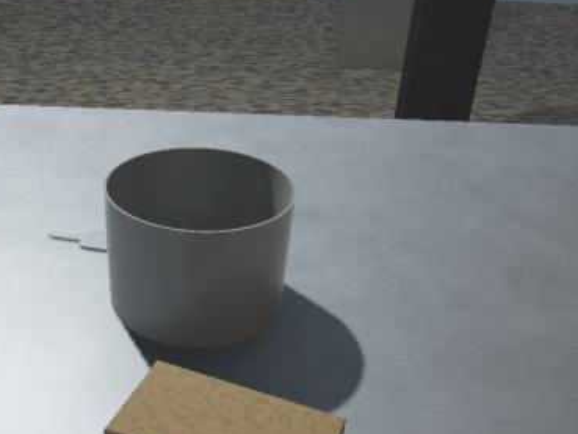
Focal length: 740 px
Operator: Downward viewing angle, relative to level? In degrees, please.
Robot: 28
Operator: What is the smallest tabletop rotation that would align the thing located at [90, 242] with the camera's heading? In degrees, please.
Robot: 87
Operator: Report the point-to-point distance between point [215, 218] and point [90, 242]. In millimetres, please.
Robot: 104
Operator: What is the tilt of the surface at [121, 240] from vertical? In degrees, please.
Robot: 2
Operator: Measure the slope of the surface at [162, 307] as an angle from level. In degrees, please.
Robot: 88
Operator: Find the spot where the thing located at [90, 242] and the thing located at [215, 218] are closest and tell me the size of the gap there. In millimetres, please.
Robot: 27
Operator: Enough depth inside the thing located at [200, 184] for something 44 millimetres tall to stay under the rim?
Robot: yes
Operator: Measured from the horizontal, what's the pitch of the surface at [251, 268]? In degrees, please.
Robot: 88
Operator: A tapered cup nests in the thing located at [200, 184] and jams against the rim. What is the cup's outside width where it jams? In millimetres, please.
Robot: 127
